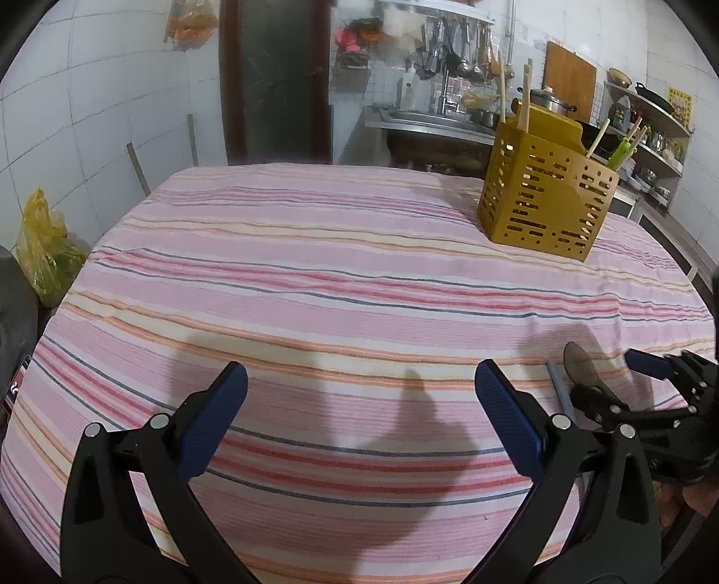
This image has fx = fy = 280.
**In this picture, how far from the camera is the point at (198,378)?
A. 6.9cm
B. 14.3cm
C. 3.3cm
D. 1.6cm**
B

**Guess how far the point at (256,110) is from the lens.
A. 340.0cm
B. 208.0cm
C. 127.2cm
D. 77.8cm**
C

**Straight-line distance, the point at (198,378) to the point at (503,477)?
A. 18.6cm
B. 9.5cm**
A

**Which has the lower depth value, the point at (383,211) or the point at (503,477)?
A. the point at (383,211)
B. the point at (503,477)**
B

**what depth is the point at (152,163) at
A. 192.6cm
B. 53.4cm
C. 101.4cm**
C

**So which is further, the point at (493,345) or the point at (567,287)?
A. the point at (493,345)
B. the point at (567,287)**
B

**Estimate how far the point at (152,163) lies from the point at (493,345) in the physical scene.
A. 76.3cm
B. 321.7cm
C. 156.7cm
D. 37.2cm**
C

